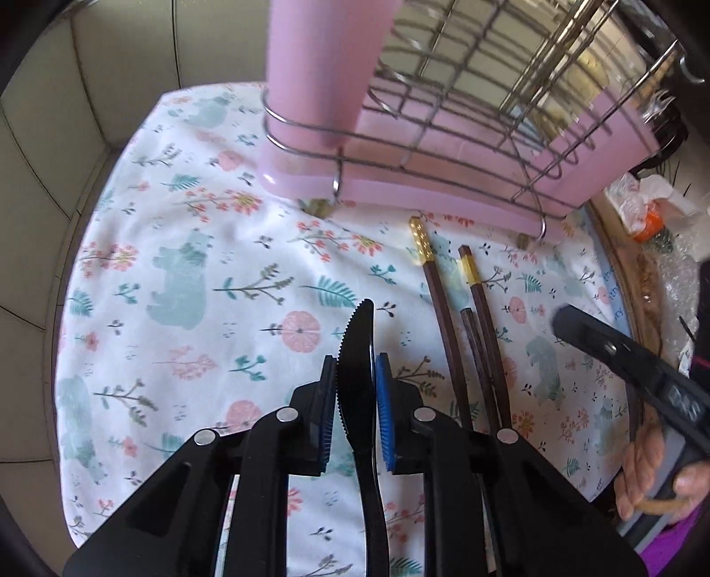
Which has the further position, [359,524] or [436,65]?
[436,65]

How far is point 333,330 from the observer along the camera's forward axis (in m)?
0.15

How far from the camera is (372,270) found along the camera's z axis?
17.0 centimetres

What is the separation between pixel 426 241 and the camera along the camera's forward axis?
0.586 feet

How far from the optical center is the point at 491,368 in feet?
0.52

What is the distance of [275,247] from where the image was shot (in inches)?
6.32

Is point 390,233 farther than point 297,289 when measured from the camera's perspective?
Yes

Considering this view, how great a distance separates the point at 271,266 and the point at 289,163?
6.2 centimetres

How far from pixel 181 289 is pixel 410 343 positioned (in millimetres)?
139

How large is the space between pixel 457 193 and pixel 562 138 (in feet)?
0.36

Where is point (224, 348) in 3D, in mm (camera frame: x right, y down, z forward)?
(-70, 30, 132)

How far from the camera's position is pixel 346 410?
116 mm

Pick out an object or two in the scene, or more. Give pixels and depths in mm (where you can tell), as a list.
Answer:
- floral cloth [200, 266]: 144 mm
- black plastic knife [362, 324]: 131 mm
- pink utensil cup [320, 67]: 91 mm
- wooden board [639, 275]

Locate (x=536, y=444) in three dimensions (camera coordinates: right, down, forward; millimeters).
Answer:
(136, 114, 150)

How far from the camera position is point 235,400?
0.12m

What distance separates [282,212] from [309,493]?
16.7 cm

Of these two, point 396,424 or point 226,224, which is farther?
point 226,224

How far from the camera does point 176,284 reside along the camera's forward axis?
136 mm
